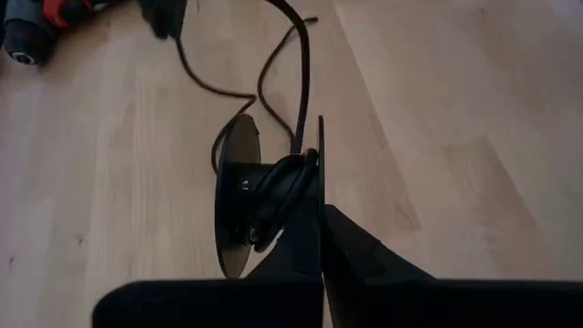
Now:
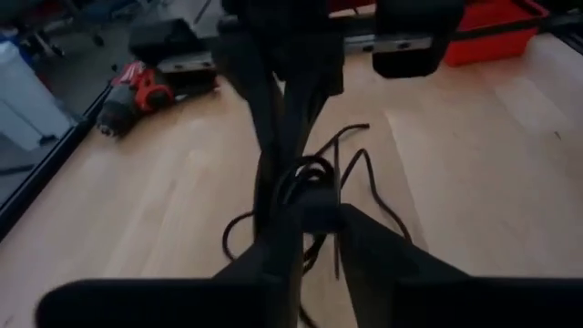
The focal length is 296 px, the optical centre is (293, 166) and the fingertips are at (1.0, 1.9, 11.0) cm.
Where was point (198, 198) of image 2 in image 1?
[163, 118]
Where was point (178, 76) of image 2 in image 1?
out of view
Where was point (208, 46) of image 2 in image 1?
out of view
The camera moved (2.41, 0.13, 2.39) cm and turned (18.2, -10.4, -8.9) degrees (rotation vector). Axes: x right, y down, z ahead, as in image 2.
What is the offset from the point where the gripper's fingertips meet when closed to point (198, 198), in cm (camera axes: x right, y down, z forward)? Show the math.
Match in image 1: (163, 118)
Lens distortion: small
With the camera's turn undone = (163, 118) rotated by (-18.2, 10.4, 8.9) degrees = (225, 198)
Disparity in x = 225 - 198 = 27 px
Pixels from centre = 225 - 293 = -68 px
Depth = (focal length * move right - pixels from centre * move ahead) / disparity = (296 * 2.41 - (-68) * 2.39) / 27 = (713.36 - (-162.52)) / 27 = 875.88 / 27 = 32.4 cm
Right of the camera = (x - centre x) * depth / focal length = (198 - 293) * 32.4 / 296 = -10.4 cm
Down from the camera = (y - centre y) * depth / focal length = (198 - 166) * 32.4 / 296 = 3.5 cm
Offset = (right, down, depth) - fingertips = (-10.4, 3.5, 32.4) - (1.0, 1.9, 11.0) = (-11.4, 1.6, 21.4) cm
Would the fingertips close on that exact spot? no
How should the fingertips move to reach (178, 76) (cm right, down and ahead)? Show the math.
Match in image 1: out of view, so can't triangulate
Depth by eye ≈ 20.7 cm
Right of the camera = (x - centre x) * depth / focal length = (178 - 293) * 20.7 / 296 = -8.0 cm
Down from the camera = (y - centre y) * depth / focal length = (76 - 166) * 20.7 / 296 = -6.3 cm
Offset = (right, down, depth) - fingertips = (-8.0, -6.3, 20.7) - (1.0, 1.9, 11.0) = (-9.0, -8.2, 9.7) cm
Would the fingertips close on that exact spot? no
